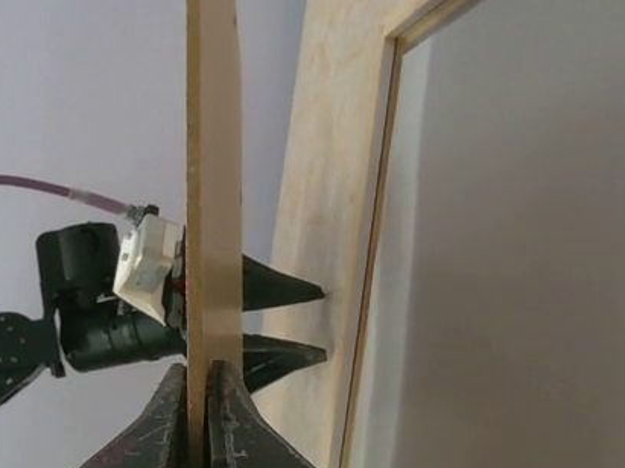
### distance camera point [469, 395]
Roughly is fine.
Approx. 0.33 metres

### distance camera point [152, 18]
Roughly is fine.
Approx. 0.78 metres

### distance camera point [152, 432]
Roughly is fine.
Approx. 0.10 metres

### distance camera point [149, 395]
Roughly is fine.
Approx. 0.77 metres

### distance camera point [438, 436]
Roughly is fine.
Approx. 0.35 metres

